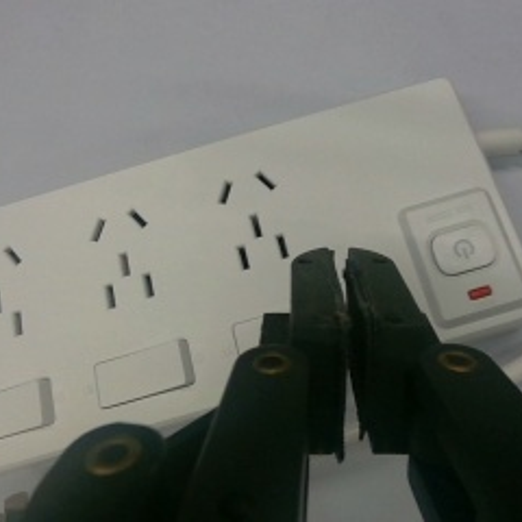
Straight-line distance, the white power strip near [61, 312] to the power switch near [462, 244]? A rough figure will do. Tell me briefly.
Just about 126 millimetres.

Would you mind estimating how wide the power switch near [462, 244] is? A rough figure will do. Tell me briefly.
It measures about 18 millimetres.

